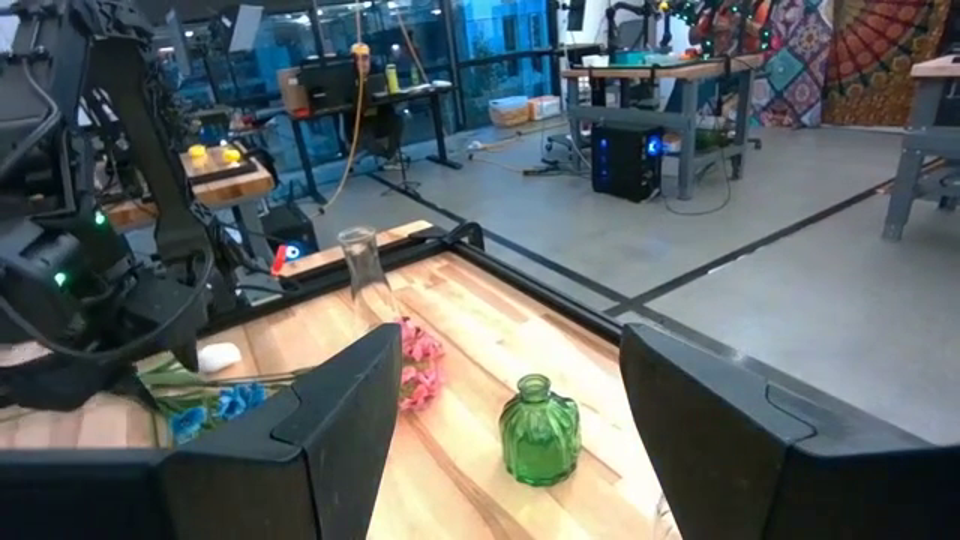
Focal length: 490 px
Along its longest axis, how long is the green vase seen at (x=542, y=414)? In centimetres, please. 8.7
How wide must the gripper open to fit around the green vase seen at (x=542, y=414)? In centimetres, please. 6.0
